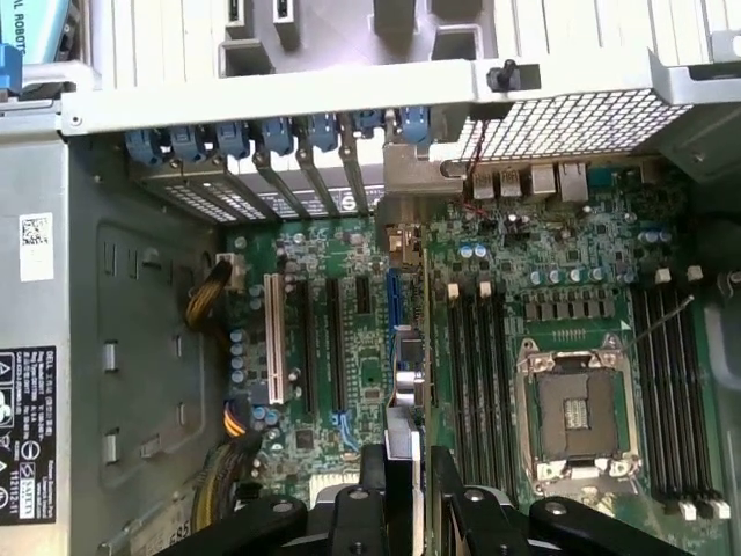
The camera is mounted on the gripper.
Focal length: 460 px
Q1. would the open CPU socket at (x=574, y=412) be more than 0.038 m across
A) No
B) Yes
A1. B) Yes

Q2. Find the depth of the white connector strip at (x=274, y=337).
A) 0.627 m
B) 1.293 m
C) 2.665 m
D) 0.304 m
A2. D) 0.304 m

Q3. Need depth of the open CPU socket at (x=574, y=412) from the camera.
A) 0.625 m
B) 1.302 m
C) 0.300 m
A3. C) 0.300 m

